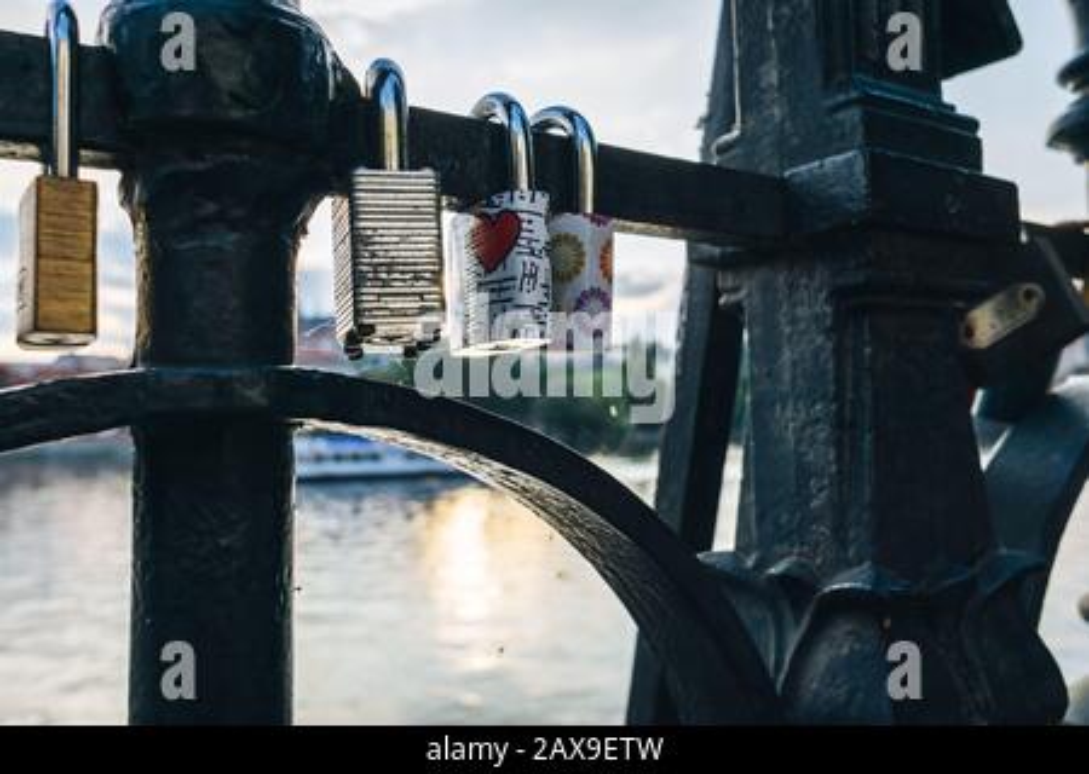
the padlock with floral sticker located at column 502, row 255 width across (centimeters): 2.7
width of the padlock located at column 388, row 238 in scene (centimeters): 2.7
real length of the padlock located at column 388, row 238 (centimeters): 7.5
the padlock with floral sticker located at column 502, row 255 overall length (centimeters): 7.2
